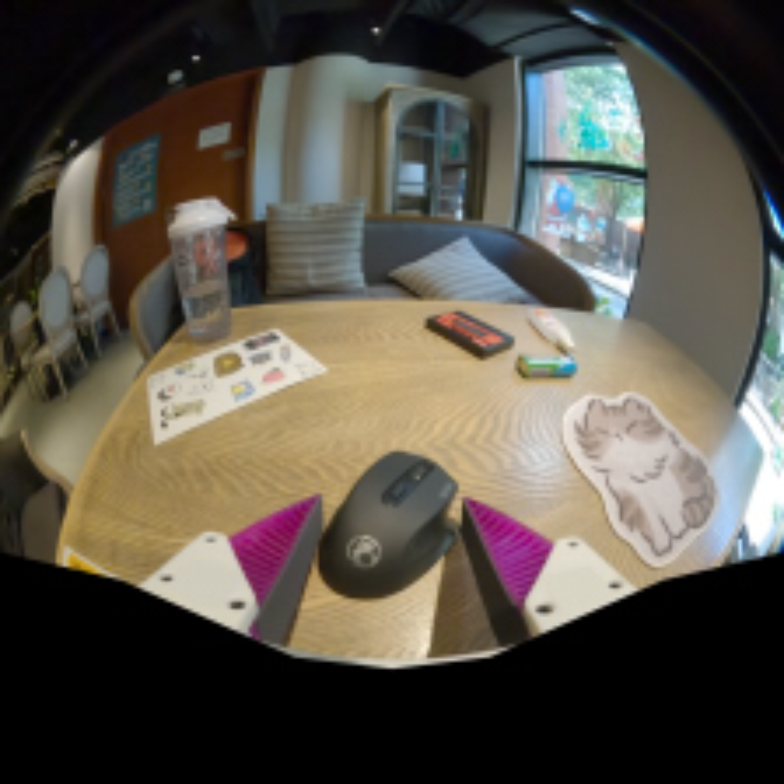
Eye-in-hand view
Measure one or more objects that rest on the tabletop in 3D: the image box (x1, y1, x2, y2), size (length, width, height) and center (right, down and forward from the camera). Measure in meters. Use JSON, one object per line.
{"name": "black computer mouse", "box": [318, 452, 458, 598], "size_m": [0.106, 0.068, 0.038], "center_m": [0.003, 0.088, 0.182]}

